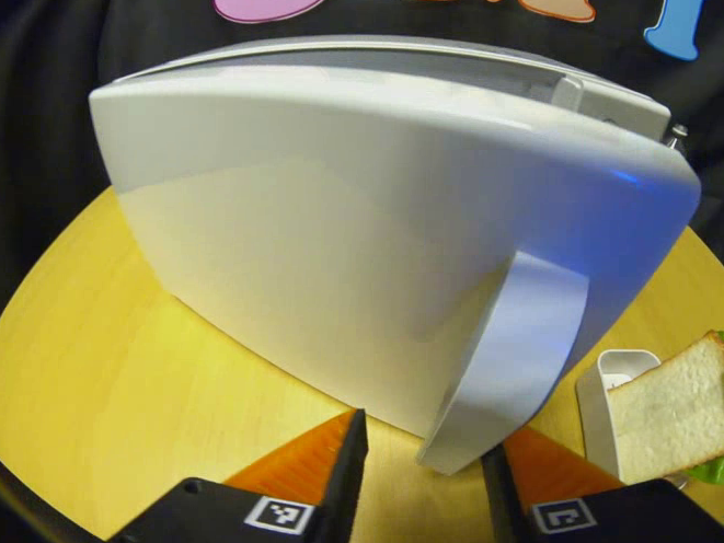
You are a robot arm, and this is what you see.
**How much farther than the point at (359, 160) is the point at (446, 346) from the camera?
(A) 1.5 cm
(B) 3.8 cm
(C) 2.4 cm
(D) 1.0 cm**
(B) 3.8 cm

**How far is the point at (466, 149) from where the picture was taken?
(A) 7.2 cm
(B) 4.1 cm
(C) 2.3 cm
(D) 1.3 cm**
(A) 7.2 cm

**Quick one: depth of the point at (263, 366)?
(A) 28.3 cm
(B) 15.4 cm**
(A) 28.3 cm

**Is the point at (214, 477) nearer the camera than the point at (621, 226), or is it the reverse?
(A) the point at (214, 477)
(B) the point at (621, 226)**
(B) the point at (621, 226)

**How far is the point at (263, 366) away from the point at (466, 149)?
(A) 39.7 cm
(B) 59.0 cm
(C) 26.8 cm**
(C) 26.8 cm

